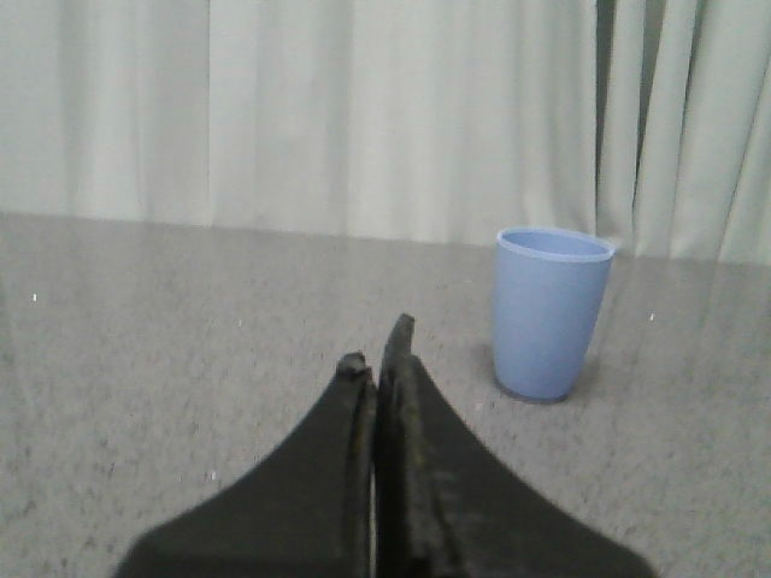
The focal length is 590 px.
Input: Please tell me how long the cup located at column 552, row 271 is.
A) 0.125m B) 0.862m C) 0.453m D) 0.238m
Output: A)
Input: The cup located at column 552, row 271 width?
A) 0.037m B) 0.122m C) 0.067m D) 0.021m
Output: C)
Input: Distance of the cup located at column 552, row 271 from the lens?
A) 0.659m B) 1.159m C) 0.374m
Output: C)
